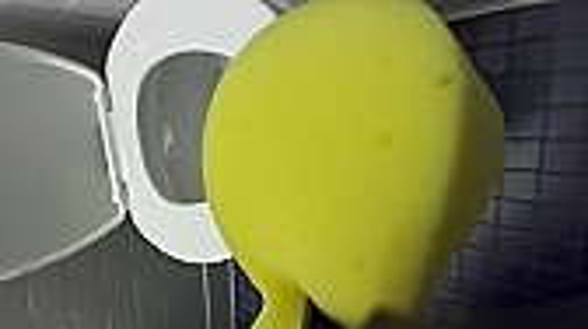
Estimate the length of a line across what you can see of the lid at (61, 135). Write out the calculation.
Actual size ≈ 33.8 cm
Endpoints: (61, 57), (61, 257)
Size in the image = 257 − 57 = 200 px
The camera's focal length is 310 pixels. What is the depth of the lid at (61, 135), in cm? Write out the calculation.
Depth = focal length × actual size ÷ size in the image = 310 × 33.8 ÷ 200 = 52.4 cm
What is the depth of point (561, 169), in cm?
46.2
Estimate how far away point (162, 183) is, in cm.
51.7
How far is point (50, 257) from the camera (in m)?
0.496
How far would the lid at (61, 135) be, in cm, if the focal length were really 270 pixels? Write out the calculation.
Depth = focal length × actual size ÷ size in the image = 270 × 33.8 ÷ 200 = 45.6 cm
